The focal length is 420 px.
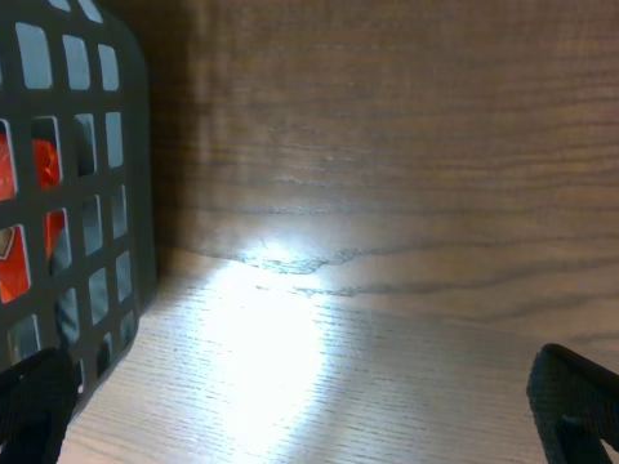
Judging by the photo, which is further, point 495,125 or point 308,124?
point 308,124

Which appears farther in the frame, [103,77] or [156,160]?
[156,160]

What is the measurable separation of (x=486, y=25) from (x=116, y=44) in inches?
6.85

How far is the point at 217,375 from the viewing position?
0.29m

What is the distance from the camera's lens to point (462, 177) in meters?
0.22

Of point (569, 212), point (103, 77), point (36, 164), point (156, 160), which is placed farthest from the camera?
point (156, 160)

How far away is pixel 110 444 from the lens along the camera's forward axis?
0.34 m

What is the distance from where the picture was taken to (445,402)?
25.8cm

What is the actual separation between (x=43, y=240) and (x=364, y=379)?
0.20m

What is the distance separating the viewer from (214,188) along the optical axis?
0.25 metres

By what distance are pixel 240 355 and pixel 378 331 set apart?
0.10 m

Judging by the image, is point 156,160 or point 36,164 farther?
point 156,160

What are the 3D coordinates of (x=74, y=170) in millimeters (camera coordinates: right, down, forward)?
(-95, -25, 167)

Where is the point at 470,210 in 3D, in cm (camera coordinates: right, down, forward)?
(8.5, -1.1, 22.2)

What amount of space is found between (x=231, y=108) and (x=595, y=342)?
237 millimetres

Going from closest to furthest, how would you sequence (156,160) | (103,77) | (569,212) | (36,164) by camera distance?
1. (36,164)
2. (103,77)
3. (569,212)
4. (156,160)

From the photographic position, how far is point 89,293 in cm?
19.2

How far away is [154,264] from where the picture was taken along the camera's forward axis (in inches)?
10.50

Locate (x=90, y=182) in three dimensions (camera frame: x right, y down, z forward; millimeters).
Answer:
(-95, -22, 180)

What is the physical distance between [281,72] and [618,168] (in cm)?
17.4

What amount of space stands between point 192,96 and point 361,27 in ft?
0.33

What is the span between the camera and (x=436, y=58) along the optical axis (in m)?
0.20

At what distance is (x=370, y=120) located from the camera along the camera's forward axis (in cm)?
22.0
